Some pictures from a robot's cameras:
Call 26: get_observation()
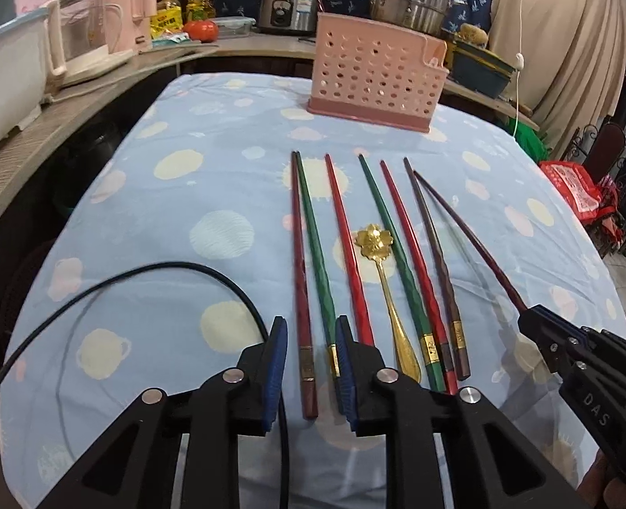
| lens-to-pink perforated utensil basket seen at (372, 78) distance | 29.5 centimeters |
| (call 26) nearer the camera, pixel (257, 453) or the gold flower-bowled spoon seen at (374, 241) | pixel (257, 453) |
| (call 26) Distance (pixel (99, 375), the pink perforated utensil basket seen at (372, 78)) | 40.6 centimeters |
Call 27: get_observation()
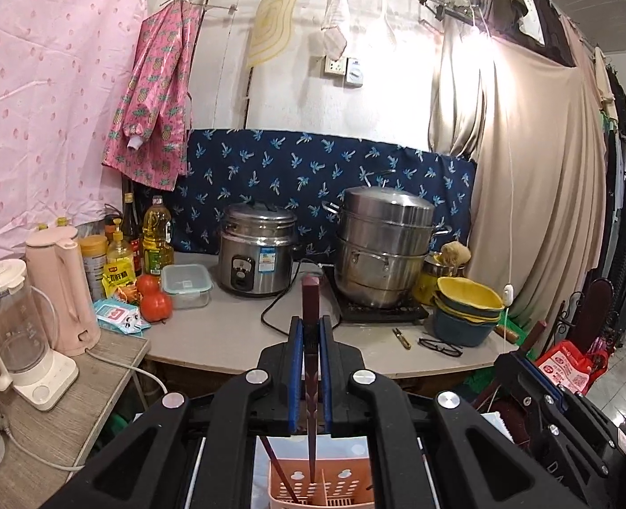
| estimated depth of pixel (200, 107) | 94.8 centimeters |
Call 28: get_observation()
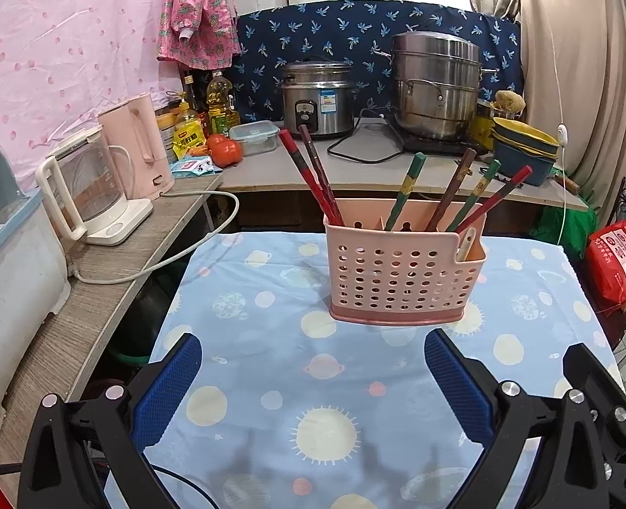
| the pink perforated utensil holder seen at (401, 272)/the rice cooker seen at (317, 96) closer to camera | the pink perforated utensil holder |
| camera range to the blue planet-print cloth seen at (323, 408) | 25.9 centimeters |
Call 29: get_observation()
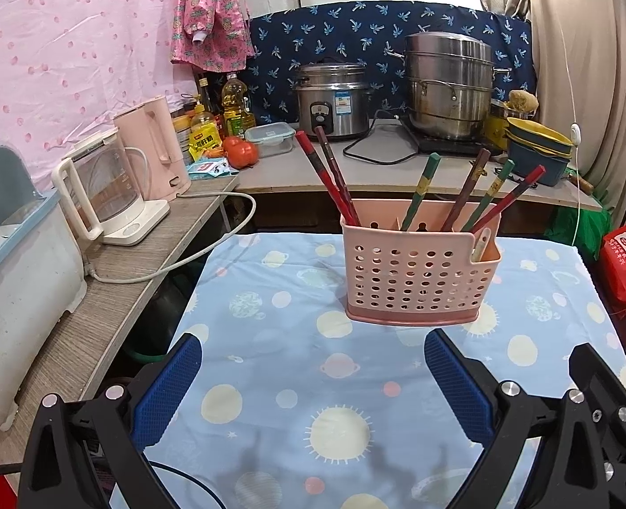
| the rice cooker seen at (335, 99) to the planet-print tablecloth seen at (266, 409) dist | 79.6 centimeters |
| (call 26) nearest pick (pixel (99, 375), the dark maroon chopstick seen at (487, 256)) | pixel (99, 375) |
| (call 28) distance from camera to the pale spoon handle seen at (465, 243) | 30.4 centimeters |
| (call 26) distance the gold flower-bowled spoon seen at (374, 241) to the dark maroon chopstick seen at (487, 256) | 10.7 centimeters |
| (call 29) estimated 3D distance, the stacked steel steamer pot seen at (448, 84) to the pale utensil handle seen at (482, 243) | 52.7 centimeters |
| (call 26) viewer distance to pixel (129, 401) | 11.0 centimeters |
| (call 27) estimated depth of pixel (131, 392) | 48.8 centimeters |
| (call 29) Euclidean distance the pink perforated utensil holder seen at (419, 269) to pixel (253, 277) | 26.3 centimeters |
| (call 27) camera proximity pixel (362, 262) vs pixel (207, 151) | pixel (362, 262) |
